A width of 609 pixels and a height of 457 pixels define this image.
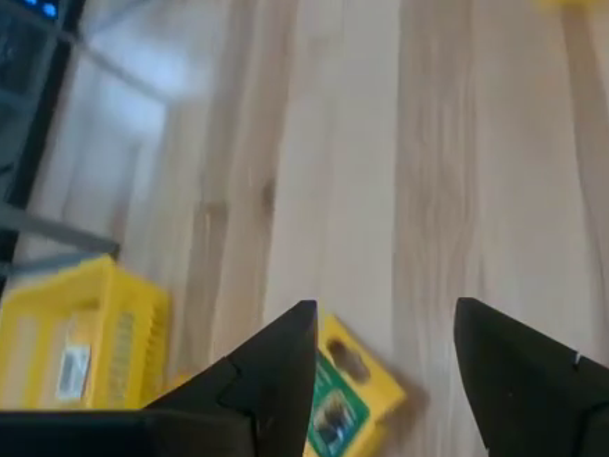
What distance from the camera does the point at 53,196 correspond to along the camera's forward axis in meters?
0.527

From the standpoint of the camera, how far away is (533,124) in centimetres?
20.5

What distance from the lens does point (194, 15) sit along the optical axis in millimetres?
449

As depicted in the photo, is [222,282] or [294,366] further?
[222,282]

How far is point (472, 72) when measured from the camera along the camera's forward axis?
235 millimetres

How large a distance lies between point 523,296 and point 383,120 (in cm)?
13.1

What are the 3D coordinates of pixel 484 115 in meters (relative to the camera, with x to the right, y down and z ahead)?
(0.092, -0.058, 0.223)

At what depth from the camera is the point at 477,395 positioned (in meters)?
0.087

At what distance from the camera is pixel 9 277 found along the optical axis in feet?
1.745

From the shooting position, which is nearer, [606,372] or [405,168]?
[606,372]

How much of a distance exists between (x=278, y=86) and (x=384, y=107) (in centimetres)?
10.1

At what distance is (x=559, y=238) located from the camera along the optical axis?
0.600 ft

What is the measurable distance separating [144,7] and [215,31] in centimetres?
16.7

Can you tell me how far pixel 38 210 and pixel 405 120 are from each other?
0.463 metres

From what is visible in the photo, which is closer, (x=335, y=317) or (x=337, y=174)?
(x=335, y=317)

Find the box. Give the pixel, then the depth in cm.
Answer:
(346, 402), 20.3 cm

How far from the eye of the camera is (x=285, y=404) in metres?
0.072

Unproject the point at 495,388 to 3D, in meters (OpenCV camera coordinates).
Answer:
(0.035, 0.030, 0.079)
